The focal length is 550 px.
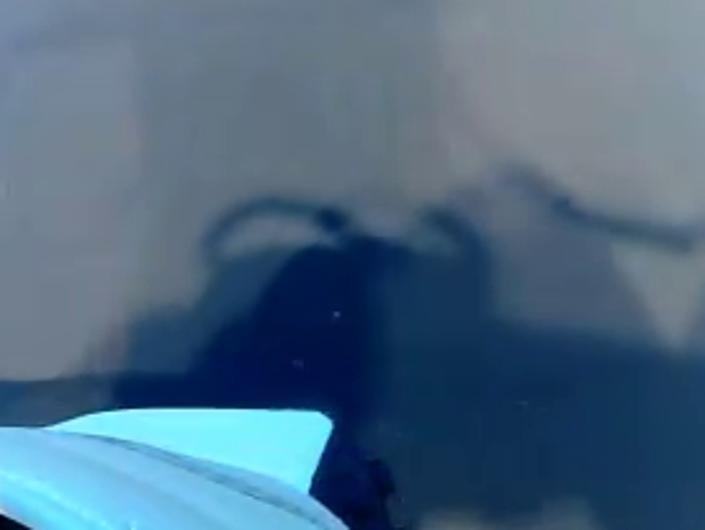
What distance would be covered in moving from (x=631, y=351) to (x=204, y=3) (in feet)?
0.739

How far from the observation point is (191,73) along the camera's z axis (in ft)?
0.673

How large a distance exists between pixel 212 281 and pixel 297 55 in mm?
94

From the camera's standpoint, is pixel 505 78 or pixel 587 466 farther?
pixel 505 78

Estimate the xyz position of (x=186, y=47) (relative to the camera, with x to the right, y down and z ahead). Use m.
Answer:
(-0.069, -0.092, 0.207)

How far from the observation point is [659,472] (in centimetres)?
17.9

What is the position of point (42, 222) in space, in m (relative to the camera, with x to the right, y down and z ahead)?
(-0.125, -0.023, 0.196)

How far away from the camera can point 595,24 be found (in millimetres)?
211

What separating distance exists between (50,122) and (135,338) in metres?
0.104

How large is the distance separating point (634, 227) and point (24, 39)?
283mm

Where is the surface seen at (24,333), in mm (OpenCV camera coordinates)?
(-132, 21, 189)

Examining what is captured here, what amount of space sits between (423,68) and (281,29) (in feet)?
0.194

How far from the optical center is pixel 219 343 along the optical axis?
188 mm

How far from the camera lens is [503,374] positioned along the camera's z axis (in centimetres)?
18.6

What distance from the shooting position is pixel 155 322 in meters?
0.189

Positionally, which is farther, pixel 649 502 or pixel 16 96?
pixel 16 96

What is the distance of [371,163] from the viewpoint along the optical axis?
198 mm

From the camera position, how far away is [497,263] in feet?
0.631

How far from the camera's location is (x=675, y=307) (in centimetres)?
19.0

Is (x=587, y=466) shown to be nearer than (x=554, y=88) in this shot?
Yes

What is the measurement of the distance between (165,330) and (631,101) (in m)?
0.208
